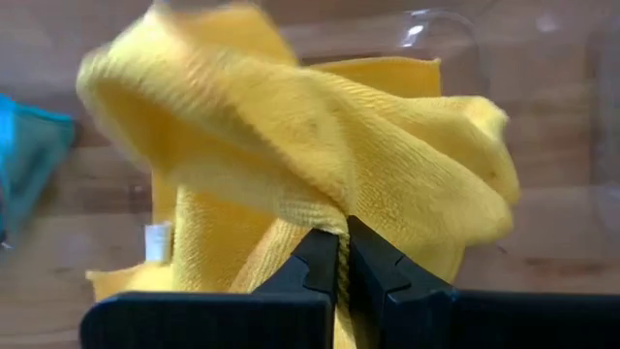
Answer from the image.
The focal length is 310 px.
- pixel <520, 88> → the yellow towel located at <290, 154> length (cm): 16.1
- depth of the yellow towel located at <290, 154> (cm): 10.3
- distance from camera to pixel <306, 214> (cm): 9.8
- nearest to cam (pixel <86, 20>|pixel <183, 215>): pixel <183, 215>
